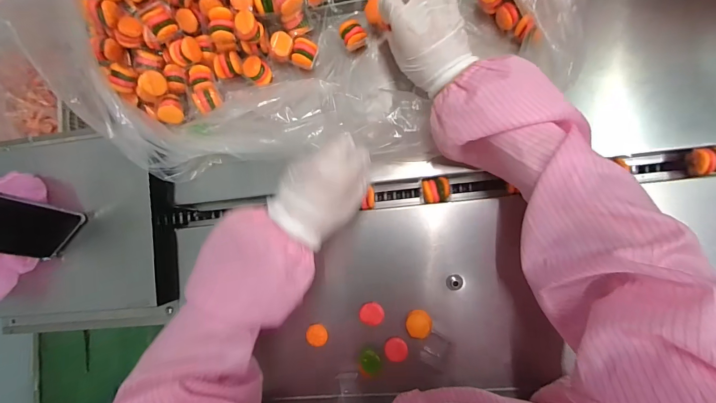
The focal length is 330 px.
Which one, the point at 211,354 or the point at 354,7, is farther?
the point at 354,7

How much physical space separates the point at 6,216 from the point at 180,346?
0.291 m

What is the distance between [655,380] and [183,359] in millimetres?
356

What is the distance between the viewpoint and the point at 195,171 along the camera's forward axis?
1.483 feet

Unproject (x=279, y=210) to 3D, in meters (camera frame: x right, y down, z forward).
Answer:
(-0.072, 0.008, 0.306)

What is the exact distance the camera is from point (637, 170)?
433 millimetres

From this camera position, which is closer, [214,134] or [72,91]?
[72,91]

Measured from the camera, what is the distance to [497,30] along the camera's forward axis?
1.364 feet

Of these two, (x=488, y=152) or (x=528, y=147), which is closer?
(x=528, y=147)

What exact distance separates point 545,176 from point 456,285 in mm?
166

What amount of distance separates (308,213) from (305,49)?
23.7 cm

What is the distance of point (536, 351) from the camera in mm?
401

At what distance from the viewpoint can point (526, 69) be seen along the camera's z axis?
1.030 feet

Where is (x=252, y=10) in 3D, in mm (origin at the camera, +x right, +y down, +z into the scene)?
(-131, -236, 413)

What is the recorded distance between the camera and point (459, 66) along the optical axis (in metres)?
0.333

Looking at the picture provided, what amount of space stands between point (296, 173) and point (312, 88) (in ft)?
0.411

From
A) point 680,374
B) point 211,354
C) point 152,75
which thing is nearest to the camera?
point 680,374

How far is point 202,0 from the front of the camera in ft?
1.333

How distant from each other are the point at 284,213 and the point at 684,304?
29.5cm

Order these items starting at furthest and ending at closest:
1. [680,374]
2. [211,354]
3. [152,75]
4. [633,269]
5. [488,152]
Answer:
[152,75] → [488,152] → [211,354] → [633,269] → [680,374]

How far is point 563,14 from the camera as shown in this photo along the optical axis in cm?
32.2

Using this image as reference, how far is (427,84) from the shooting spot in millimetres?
353

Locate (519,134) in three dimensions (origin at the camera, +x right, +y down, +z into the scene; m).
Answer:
(0.150, -0.063, 0.311)
